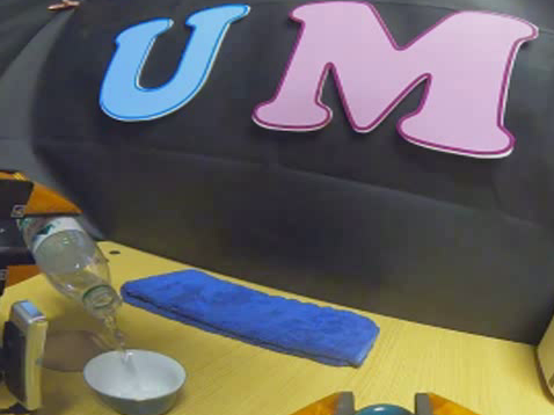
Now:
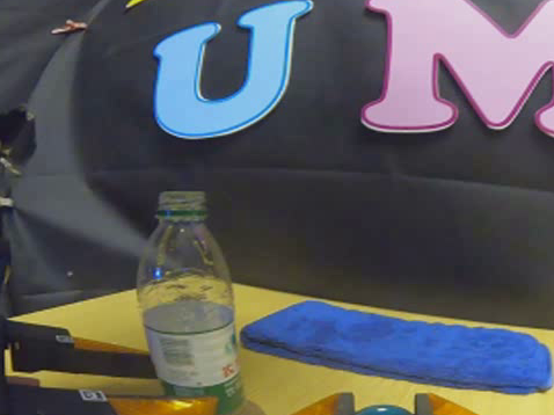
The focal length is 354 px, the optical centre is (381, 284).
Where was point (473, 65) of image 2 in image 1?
[356, 74]
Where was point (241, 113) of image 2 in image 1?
[164, 102]
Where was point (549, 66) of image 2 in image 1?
[425, 78]
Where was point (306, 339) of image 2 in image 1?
[171, 297]
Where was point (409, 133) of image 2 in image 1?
[287, 131]
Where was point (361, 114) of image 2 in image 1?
[253, 111]
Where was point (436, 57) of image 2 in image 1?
[327, 65]
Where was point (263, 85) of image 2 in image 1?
[187, 79]
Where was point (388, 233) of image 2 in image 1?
[259, 217]
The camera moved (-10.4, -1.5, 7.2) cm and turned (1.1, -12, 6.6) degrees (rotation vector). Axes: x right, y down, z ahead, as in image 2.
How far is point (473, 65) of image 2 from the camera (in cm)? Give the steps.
In image 1: (356, 74)
Lens distortion: too large to triangulate
Estimated depth: about 35.0 cm
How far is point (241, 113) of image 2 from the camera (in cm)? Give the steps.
In image 1: (164, 102)
Lens distortion: too large to triangulate
Estimated depth: about 46.1 cm
